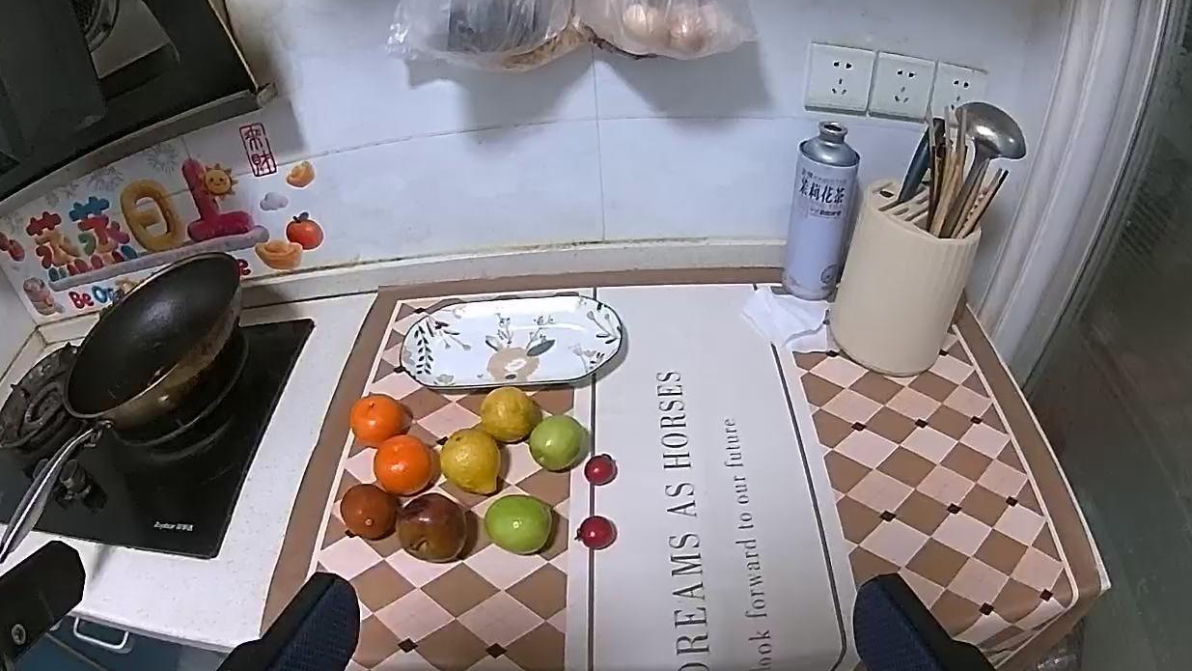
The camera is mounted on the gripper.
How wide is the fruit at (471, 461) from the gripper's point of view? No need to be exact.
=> 6 cm
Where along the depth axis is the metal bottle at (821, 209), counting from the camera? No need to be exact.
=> 69 cm
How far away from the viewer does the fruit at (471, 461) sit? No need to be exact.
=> 58 cm
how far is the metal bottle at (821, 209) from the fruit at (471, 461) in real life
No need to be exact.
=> 52 cm
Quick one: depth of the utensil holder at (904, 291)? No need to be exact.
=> 60 cm
